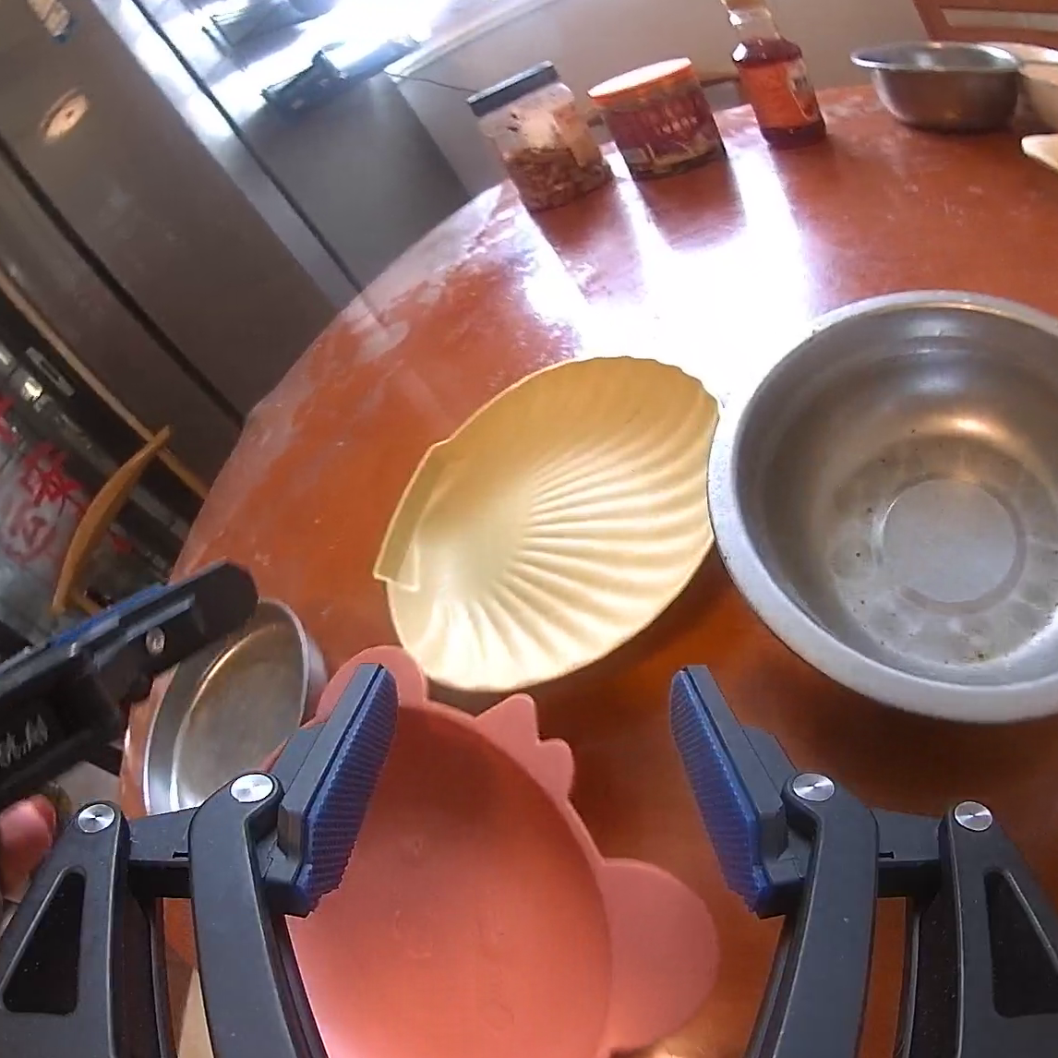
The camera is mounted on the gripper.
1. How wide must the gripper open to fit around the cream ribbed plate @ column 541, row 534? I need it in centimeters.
14 centimeters.
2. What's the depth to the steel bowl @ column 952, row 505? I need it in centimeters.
15 centimeters.
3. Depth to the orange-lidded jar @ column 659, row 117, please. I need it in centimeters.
38 centimeters.
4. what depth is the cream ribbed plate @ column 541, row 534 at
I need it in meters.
0.23 meters.
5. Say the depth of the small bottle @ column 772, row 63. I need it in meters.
0.32 meters.
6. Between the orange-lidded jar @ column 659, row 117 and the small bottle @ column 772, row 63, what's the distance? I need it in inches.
4 inches.
